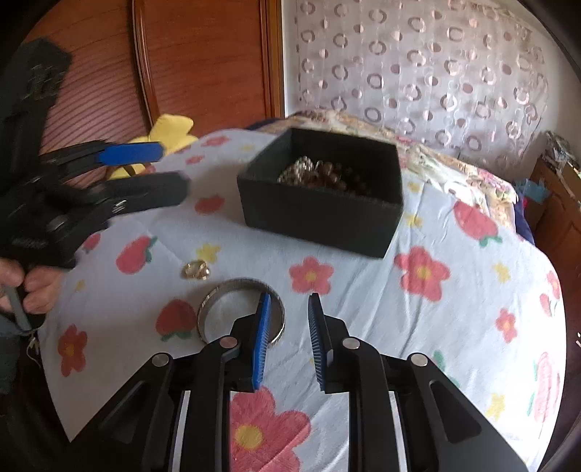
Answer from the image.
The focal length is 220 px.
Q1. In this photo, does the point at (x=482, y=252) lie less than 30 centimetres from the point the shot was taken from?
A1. yes

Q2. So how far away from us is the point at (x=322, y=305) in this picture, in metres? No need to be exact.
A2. The depth is 0.15 metres.

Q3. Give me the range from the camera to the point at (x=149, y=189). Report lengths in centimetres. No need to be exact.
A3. 9 centimetres or so.

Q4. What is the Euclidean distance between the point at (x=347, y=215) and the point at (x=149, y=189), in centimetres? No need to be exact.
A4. Estimated: 13 centimetres.

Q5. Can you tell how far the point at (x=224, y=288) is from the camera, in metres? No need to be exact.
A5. 0.16 metres from the camera.

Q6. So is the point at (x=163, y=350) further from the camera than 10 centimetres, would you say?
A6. yes

